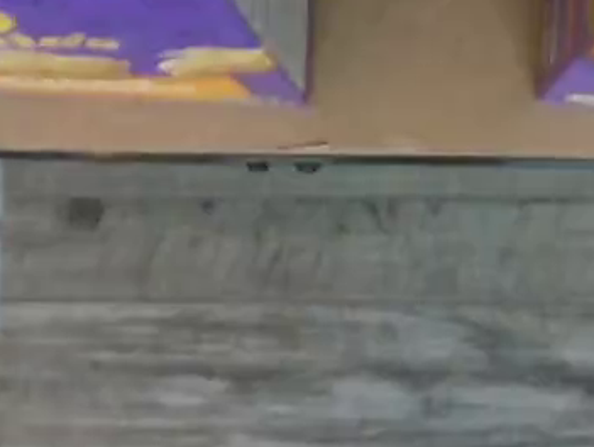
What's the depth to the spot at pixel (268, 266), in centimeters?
approx. 46.5 centimeters
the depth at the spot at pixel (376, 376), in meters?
approx. 0.459 meters
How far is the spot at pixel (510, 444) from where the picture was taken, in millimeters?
approx. 452 millimeters
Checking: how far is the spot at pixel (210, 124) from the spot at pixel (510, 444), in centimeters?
approx. 19.5 centimeters
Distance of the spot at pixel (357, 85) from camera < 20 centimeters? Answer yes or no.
no
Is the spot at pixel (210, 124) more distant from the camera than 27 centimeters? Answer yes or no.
yes
